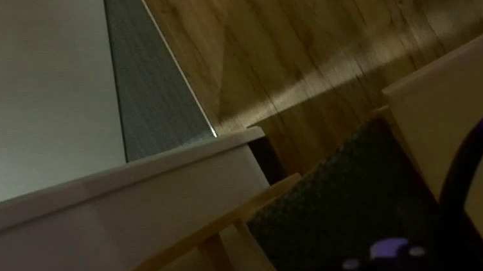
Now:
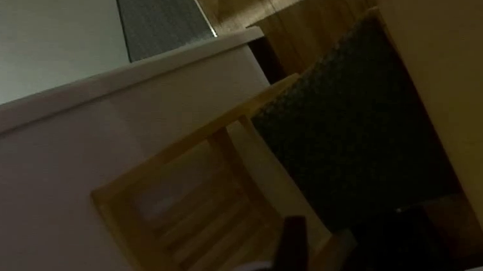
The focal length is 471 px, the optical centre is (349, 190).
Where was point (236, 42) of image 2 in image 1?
[235, 142]
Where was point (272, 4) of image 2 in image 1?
[273, 105]
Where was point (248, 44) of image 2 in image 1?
[248, 144]
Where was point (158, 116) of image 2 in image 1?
[145, 221]
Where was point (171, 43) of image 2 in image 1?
[170, 143]
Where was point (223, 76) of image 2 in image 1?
[219, 177]
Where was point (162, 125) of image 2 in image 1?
[149, 231]
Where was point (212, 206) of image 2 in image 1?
out of view
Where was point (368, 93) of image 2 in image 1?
[376, 197]
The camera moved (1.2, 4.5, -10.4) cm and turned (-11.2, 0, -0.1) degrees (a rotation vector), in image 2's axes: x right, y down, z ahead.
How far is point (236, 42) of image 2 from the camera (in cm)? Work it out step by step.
Match in image 1: (235, 142)
Lens distortion: small
Without the rotation = (235, 142) rotated by (11.2, 0, 0.1) degrees = (231, 46)
Disparity in x = 231 - 236 = -5 px, too small to triangulate
Depth by eye ~ 146.0 cm
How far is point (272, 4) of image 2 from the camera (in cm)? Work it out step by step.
Match in image 1: (273, 105)
Lens distortion: small
Without the rotation = (273, 105) rotated by (11.2, 0, 0.1) degrees = (269, 5)
Disparity in x = 269 - 272 = -3 px, too small to triangulate
Depth by eye ~ 155.0 cm
